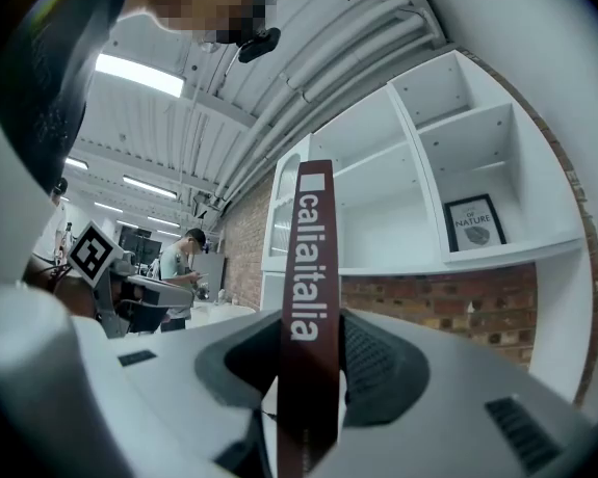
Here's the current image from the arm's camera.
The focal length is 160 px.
How far do you reckon the spot at pixel (x=304, y=355) is from the spot at pixel (x=304, y=130) (meters)? Reply in plain English.
=> The distance is about 1.72m.
Can you tell if the spot at pixel (x=319, y=338) is more than 0.062m away from the camera? (yes/no)
=> yes
Which has more distance from the camera: the spot at pixel (x=285, y=183) or the spot at pixel (x=235, y=192)? Reply in plain English.
=> The spot at pixel (x=235, y=192) is the more distant one.
Which one is more in the foreground, the spot at pixel (x=304, y=130) or the spot at pixel (x=233, y=267)? Reply in plain English.
=> The closer one is the spot at pixel (x=304, y=130).
Given 0.2m, is the spot at pixel (x=304, y=355) nearer the camera than that? (yes/no)
=> yes
How far into the scene is the spot at pixel (x=242, y=109), counting from the camera (meters)? Reply in plain English.
=> That's 1.46m.
dist the spot at pixel (x=319, y=338) to the spot at pixel (x=242, y=109) (meters)? Reply in plain English.
=> Just about 2.19m.
Give the 3D distance separating the spot at pixel (x=233, y=267) and the spot at pixel (x=235, y=192). Measure in meters. Reply in plain English.
=> Best guess: 1.23m.
